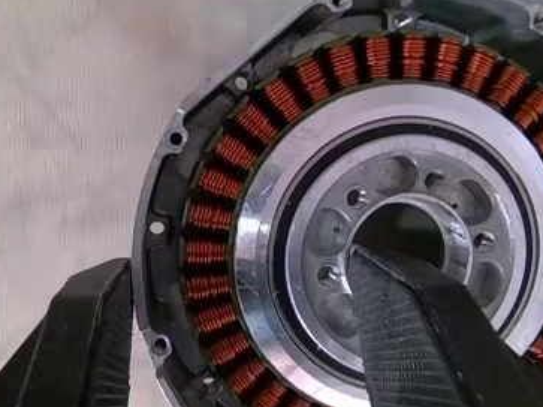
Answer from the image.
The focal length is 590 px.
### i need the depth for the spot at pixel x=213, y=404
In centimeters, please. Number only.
11.1

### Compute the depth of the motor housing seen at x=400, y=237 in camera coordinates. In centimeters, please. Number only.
12.0

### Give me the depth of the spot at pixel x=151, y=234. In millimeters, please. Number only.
111

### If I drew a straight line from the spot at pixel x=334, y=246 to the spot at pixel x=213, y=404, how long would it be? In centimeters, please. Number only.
3.8

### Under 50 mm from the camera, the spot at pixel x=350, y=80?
no

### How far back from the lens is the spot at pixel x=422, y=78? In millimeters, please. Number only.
114

